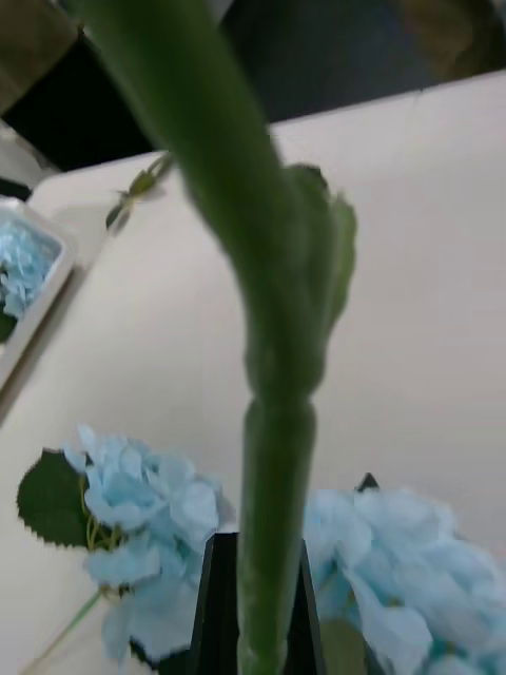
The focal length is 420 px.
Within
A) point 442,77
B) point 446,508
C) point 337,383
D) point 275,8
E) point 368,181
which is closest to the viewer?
point 446,508

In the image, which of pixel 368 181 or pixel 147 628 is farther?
pixel 368 181

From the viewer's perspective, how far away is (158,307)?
0.46 metres

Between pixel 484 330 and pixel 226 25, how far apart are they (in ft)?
10.42

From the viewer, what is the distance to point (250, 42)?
235.3cm

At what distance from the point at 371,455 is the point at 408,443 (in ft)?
0.08

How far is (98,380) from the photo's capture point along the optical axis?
463 millimetres

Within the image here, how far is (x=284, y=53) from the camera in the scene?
81.94 inches

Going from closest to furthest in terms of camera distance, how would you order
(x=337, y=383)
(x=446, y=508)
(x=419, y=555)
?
1. (x=419, y=555)
2. (x=446, y=508)
3. (x=337, y=383)

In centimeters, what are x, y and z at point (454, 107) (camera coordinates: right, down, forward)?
(17.1, -19.2, 33.9)

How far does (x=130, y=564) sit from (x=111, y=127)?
125.5 cm

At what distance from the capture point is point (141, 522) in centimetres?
25.2

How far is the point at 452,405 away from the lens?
0.24 m

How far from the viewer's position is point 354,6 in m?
1.90

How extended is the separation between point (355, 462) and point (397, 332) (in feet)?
0.30

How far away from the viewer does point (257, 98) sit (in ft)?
6.66

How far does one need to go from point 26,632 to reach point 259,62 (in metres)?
2.53

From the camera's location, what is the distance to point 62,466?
32.5 cm

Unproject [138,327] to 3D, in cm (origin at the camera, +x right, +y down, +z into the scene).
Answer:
(-12.1, -1.3, 46.3)

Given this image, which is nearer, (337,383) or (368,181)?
(337,383)

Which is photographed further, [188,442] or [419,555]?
[188,442]

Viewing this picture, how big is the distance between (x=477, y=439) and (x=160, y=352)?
291mm

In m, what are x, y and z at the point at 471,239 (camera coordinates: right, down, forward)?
(0.153, -0.068, 0.281)
